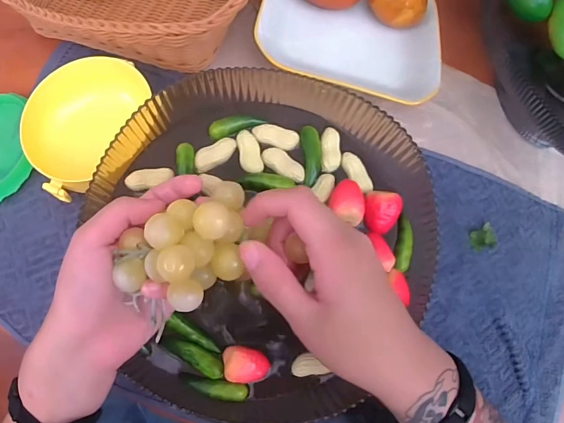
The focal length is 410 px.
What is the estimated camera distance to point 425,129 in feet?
1.363

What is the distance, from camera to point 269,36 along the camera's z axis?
1.289 feet

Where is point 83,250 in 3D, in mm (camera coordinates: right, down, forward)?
(-113, 24, 215)

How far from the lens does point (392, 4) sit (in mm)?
398

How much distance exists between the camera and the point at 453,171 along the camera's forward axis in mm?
403

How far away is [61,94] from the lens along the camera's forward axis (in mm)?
323

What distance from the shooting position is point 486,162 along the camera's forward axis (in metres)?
0.408

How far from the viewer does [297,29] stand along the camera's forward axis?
1.350 ft

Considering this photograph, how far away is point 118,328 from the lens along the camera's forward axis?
22.6cm

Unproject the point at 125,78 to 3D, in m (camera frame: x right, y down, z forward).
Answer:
(-0.142, -0.125, 0.345)

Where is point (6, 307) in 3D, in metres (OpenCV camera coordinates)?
(-0.257, 0.100, 0.318)

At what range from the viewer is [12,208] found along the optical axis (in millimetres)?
341

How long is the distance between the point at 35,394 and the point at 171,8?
41.7 centimetres
